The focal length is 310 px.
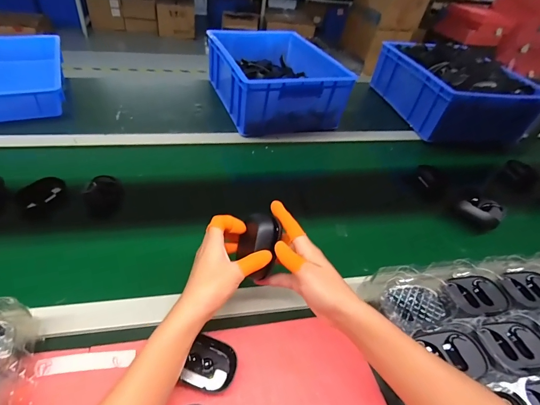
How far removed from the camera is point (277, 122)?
0.79 m

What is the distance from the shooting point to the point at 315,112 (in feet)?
2.67

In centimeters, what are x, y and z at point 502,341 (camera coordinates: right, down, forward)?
(30.2, 18.3, 44.4)

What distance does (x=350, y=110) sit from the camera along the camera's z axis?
115.0cm

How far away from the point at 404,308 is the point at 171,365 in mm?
331

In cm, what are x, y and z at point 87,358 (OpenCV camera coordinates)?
(-22.6, 19.4, 36.0)

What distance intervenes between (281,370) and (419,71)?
34.68 inches

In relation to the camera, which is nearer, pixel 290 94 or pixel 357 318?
pixel 357 318

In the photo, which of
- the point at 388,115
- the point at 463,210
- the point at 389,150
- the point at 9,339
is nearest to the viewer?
the point at 9,339

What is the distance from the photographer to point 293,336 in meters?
0.42

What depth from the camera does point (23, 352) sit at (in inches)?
12.57

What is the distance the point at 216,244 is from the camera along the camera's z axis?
0.37m

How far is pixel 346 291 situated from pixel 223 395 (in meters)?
0.19

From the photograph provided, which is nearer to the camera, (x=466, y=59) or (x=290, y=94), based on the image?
(x=290, y=94)

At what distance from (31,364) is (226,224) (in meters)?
0.28

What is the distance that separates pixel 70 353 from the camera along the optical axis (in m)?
0.36

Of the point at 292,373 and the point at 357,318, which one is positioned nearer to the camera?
the point at 357,318

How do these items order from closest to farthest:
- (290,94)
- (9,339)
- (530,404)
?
1. (9,339)
2. (530,404)
3. (290,94)

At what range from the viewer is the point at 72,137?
0.66 metres

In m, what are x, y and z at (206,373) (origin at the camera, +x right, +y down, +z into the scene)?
(-0.079, 0.209, 0.370)

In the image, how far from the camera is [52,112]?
0.71 metres

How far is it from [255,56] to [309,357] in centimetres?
91.4
